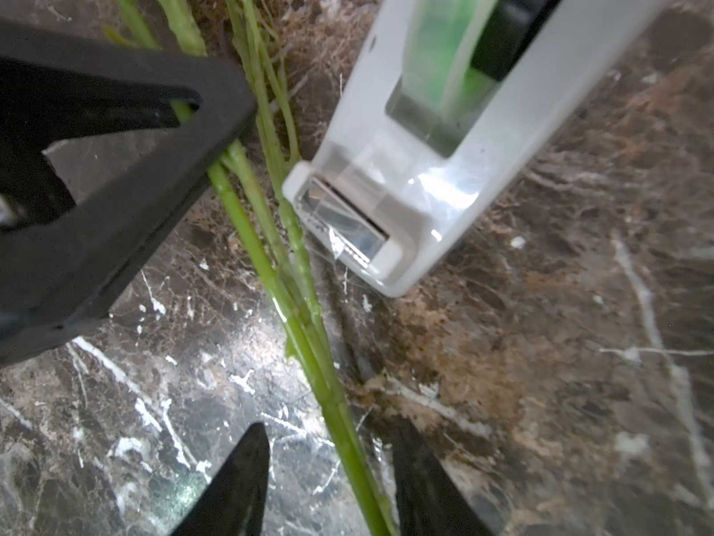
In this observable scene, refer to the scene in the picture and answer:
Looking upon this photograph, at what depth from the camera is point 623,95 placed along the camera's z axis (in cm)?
10.2

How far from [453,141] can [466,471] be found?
0.106 meters

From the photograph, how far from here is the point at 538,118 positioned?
0.071 m

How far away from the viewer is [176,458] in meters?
0.142

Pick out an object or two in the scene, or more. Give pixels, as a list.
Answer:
- stems (310, 333)

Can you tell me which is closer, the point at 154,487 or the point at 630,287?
the point at 630,287

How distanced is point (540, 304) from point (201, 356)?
0.467 ft

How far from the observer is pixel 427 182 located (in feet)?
0.278

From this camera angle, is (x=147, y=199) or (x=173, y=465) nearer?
(x=147, y=199)

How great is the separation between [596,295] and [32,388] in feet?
0.938

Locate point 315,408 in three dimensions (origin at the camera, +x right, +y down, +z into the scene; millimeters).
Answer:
(-18, 55, 126)

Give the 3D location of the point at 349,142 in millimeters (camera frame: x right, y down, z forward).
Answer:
(-3, -36, 91)

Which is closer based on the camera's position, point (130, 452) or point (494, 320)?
point (494, 320)

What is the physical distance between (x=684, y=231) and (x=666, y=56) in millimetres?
50

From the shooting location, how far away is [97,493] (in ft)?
0.505

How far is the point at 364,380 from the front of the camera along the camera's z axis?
121mm

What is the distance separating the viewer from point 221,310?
0.134m

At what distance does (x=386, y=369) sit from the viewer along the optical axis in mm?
119
